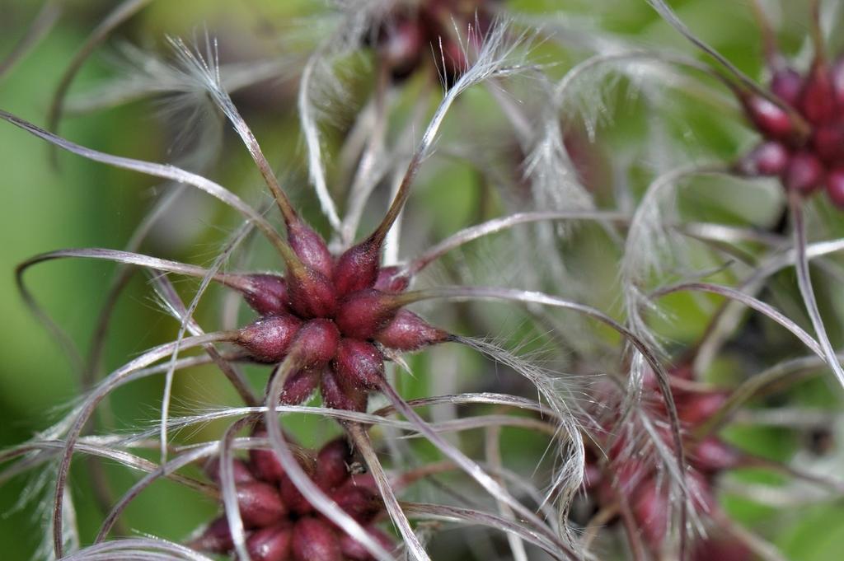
### Estimate the reddish seed cluster at (332, 320)'s real width, not how big it looks in the image.
Looks like 1.0 centimetres.

### Compute the depth of the maroon seed pod at (410, 332) in camera coordinates.
Its depth is about 9.1 centimetres.

### distance camera the reddish seed cluster at (332, 320)
I'd say 9.1 centimetres.

### how far apart the maroon seed pod at (410, 332) and the reddish seed cluster at (332, 320)
approx 0.4 centimetres

